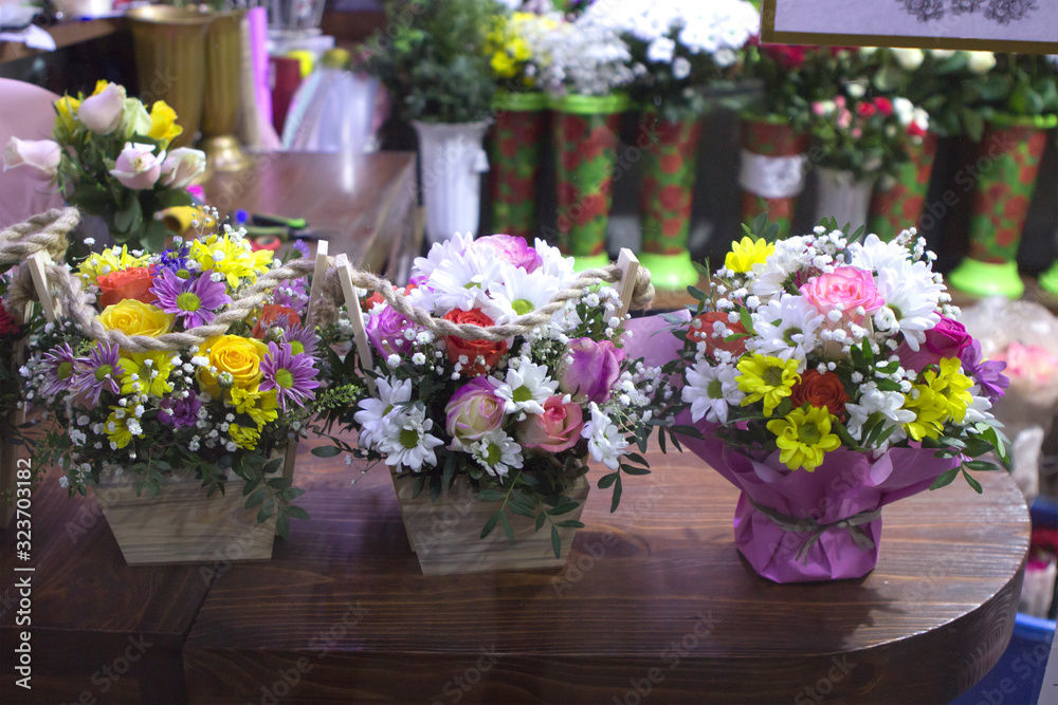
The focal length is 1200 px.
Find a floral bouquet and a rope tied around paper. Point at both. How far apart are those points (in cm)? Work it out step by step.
Floral bouquet: at (833, 394), depth ≈ 99.3 cm
Rope tied around paper: at (820, 527), depth ≈ 108.2 cm
Difference across the image ≈ 12.4 cm
Depth difference = 108.2 - 99.3 = 8.9 cm
Distance = sqrt(difference across the image^2 + depth difference^2) = sqrt(12.4^2 + 8.9^2) = 15.3 cm
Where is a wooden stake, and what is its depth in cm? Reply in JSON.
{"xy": [356, 317], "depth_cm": 105.8}
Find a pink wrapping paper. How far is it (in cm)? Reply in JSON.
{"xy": [814, 502], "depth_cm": 107.6}
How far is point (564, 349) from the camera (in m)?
1.04
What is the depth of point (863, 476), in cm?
103.7
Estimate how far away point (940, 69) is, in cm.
226.7
